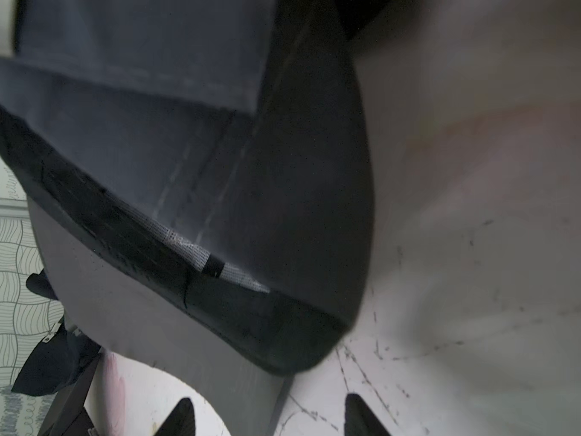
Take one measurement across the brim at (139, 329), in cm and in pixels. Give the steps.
True size ≈ 16.5 cm
Opposite edges: (45, 265), (276, 424)
Apparent size = √((276 - 45)² + (424 - 265)²) = 280 px
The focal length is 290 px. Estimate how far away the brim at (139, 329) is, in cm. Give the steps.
Depth = focal length × true size / apparent size = 290 × 16.5 / 280 = 17.1 cm
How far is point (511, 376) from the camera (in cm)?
8.8
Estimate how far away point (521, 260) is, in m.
0.087
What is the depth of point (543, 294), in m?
0.083
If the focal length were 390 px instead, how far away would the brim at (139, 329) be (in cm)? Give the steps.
Depth = focal length × true size / apparent size = 390 × 16.5 / 280 = 23.0 cm
